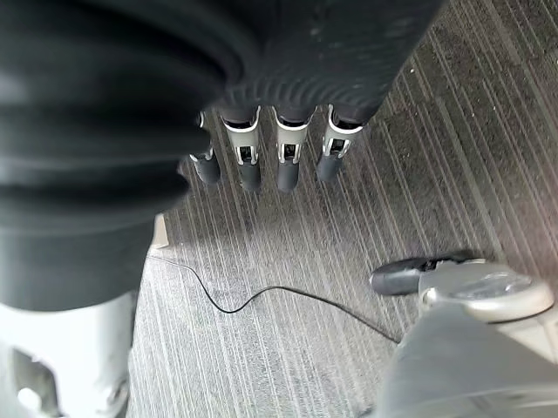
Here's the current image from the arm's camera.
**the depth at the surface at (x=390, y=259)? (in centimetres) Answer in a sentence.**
From the viewpoint of this photo, the surface at (x=390, y=259) is 57.9 centimetres away.

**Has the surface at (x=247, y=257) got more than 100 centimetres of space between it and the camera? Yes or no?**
no

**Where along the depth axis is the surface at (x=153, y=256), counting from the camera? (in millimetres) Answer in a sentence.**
Looking through the camera, the surface at (x=153, y=256) is about 859 millimetres away.

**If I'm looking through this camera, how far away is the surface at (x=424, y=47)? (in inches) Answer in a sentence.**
The distance from the camera to the surface at (x=424, y=47) is 22.1 inches.

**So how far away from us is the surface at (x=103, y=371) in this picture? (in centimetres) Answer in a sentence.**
The surface at (x=103, y=371) has a depth from the camera of 6.2 centimetres.

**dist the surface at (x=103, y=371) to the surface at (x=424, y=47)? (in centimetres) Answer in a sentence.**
A string stretched from the surface at (x=103, y=371) to the surface at (x=424, y=47) would measure 73.1 centimetres.

